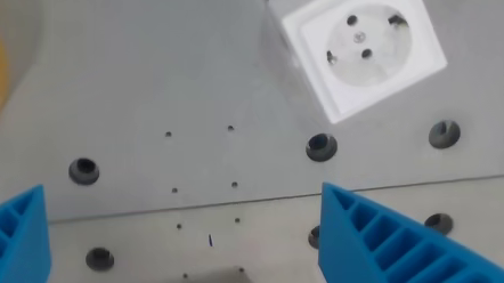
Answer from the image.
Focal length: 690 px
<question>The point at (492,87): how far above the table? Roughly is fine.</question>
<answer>0.00 meters</answer>
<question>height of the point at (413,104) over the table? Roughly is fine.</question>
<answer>0.00 meters</answer>
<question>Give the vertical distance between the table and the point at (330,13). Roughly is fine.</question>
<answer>0.05 meters</answer>
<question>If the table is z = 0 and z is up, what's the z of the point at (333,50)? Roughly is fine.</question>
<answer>0.04 meters</answer>
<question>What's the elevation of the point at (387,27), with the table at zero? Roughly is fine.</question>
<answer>0.04 meters</answer>
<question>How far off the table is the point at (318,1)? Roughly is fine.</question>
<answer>0.05 meters</answer>
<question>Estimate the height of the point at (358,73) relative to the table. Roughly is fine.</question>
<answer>0.04 meters</answer>
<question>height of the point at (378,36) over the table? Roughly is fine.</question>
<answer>0.03 meters</answer>
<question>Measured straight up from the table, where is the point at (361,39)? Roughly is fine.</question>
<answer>0.03 meters</answer>
